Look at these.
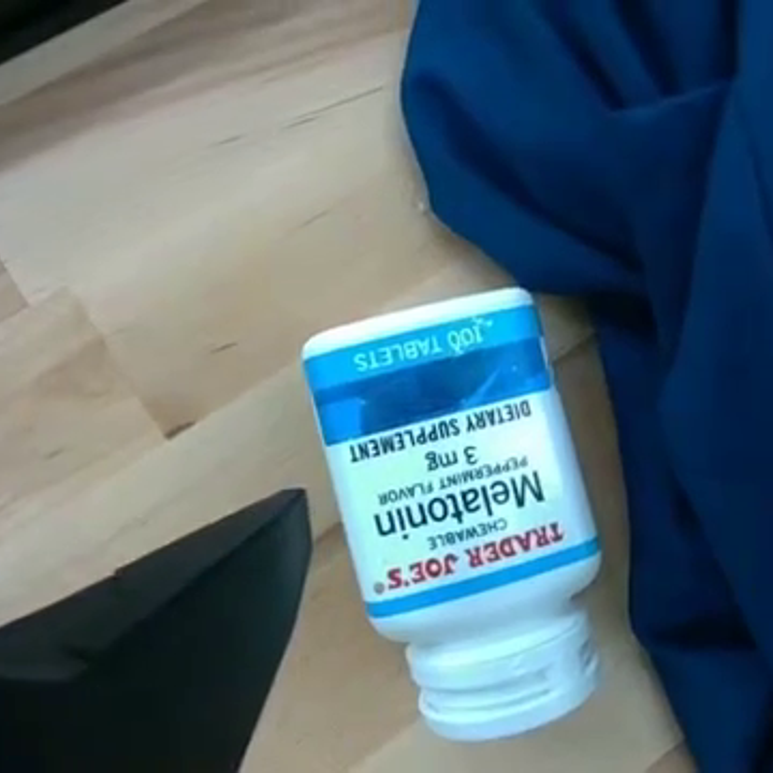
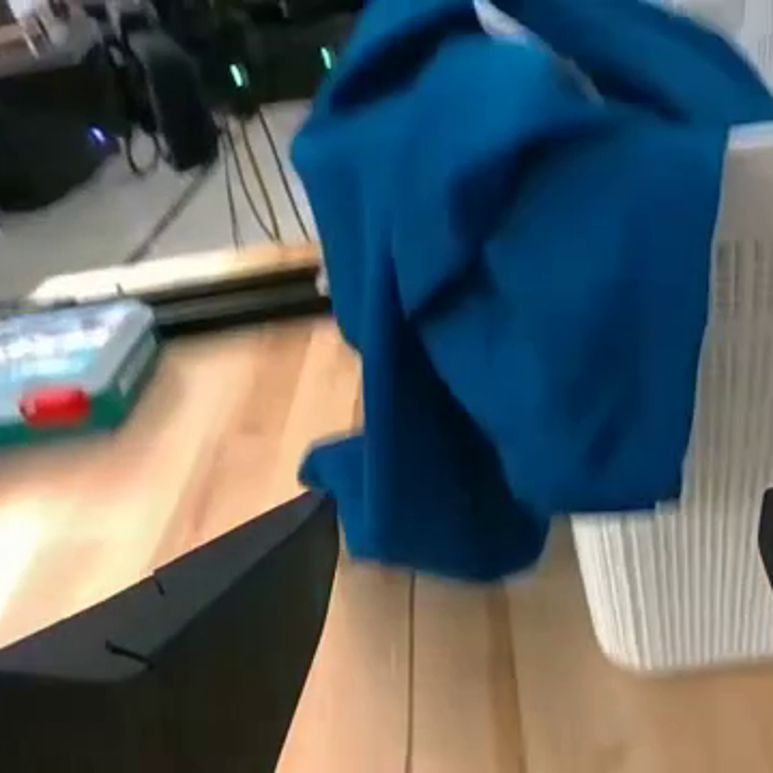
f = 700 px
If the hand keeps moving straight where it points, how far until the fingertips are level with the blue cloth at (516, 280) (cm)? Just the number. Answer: 5.1
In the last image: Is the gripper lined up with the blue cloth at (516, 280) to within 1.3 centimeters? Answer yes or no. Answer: No.
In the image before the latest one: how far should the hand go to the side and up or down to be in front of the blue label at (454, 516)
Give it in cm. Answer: 1.7 to the left / 1.1 down
